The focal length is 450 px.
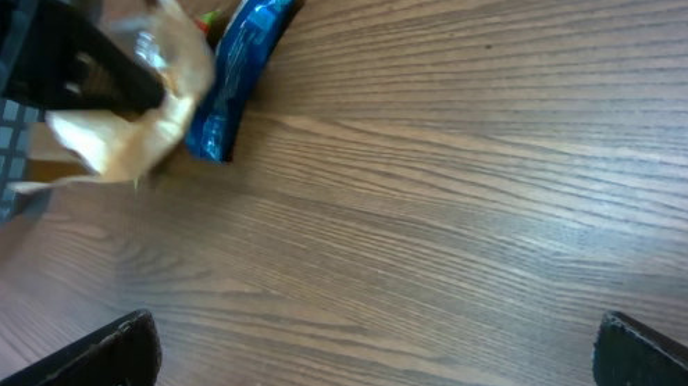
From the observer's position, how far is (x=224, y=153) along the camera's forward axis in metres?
0.461

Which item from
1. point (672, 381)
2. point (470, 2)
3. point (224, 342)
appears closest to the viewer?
point (672, 381)

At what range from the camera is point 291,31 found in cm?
44.1

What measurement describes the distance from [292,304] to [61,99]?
9.32 inches

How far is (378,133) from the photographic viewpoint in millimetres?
375

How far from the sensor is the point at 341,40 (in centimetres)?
40.6

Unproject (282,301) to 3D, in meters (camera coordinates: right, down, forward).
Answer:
(-0.054, 0.097, 0.413)

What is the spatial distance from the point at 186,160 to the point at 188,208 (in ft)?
0.178

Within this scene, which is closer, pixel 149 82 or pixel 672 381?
pixel 672 381

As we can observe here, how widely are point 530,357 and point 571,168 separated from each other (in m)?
0.129

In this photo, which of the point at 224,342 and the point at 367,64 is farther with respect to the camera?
the point at 224,342

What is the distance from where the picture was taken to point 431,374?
33.2cm

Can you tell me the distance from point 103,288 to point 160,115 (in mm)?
296

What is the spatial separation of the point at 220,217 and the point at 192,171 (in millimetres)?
68

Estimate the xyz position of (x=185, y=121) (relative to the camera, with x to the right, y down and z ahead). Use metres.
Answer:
(-0.130, -0.060, 0.378)

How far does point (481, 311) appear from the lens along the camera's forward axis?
31.5cm

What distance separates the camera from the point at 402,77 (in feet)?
1.206

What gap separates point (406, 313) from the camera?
1.137 feet

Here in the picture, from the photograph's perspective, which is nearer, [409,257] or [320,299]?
[409,257]

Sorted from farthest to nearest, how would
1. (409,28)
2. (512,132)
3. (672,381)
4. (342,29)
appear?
(342,29) → (409,28) → (512,132) → (672,381)

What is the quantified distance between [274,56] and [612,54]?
30.1 centimetres

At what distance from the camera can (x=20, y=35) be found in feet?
0.876

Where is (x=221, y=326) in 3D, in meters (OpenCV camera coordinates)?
(-0.117, 0.129, 0.450)
